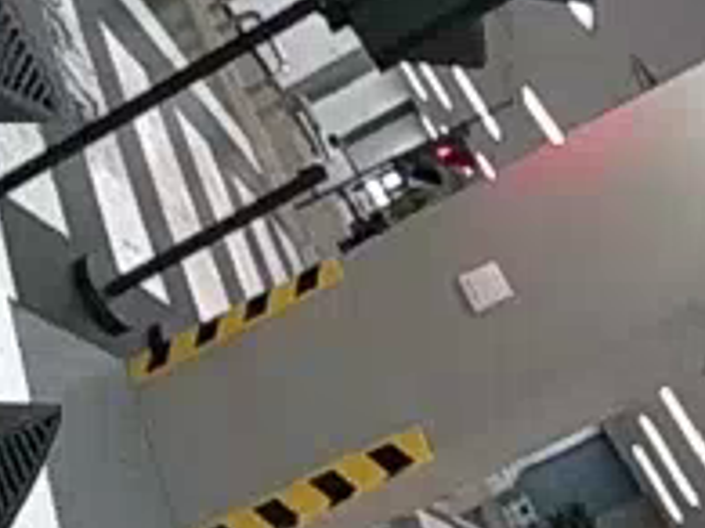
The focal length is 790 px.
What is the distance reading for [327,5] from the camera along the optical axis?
78.33 inches

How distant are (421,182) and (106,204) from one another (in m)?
5.740

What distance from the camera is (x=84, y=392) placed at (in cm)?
225.7

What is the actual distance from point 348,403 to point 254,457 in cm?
33.3

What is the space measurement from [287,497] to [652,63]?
11.421 feet

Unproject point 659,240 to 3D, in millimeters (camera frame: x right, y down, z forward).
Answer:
(874, -67, 2277)

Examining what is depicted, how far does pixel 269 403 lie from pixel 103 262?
927 mm

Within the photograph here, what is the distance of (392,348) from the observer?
7.831 feet

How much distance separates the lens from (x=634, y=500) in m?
11.036

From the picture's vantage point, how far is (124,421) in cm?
240.8

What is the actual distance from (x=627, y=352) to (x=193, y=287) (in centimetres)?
221.8

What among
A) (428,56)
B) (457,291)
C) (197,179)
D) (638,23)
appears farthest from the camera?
(197,179)

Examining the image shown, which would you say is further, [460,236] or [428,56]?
[460,236]

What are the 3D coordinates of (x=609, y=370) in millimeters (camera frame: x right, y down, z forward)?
(738, 308, 2302)

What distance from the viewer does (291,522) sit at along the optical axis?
231.1 centimetres

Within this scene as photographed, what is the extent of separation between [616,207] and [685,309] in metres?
0.362

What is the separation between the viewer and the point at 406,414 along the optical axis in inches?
90.28

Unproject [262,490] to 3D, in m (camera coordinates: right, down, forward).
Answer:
(-0.272, 0.672, 2.330)

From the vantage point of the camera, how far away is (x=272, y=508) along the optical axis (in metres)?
2.321

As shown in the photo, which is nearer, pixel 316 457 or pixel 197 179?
pixel 316 457

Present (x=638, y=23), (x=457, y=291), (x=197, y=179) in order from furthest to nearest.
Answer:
(x=197, y=179)
(x=638, y=23)
(x=457, y=291)

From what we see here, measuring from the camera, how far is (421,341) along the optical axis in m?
2.369
